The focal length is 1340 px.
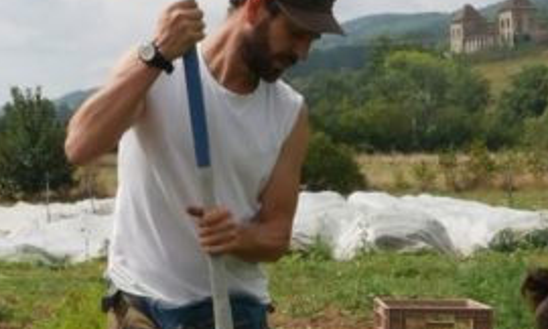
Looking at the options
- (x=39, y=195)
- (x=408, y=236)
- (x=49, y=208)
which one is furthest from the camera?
(x=39, y=195)

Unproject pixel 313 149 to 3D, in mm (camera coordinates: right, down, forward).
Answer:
(861, -330, 29075)

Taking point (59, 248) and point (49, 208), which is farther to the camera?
point (49, 208)

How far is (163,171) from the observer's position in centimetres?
358

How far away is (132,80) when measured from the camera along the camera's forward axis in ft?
11.1

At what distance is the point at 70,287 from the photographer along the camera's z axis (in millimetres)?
14918

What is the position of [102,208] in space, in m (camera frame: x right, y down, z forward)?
(-3.13, 0.80, 24.63)

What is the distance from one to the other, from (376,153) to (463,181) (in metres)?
16.6

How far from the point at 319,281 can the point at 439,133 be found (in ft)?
133

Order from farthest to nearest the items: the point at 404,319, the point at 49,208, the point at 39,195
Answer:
the point at 39,195 → the point at 49,208 → the point at 404,319

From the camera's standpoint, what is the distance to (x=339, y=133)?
49798 millimetres

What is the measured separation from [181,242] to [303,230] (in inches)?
600

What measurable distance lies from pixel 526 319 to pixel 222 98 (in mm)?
5884

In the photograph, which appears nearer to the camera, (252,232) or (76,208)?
(252,232)

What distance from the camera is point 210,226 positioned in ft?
11.3

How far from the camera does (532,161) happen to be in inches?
1319

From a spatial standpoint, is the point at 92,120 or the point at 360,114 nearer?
the point at 92,120

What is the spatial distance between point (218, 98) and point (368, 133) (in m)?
47.3

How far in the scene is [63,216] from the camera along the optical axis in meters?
23.2

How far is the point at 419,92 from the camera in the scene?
76744 mm

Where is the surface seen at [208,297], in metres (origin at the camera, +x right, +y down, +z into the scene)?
(-0.18, 0.36, 3.60)

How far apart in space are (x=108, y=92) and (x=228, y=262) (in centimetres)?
58

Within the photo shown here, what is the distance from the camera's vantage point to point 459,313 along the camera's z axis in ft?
21.1
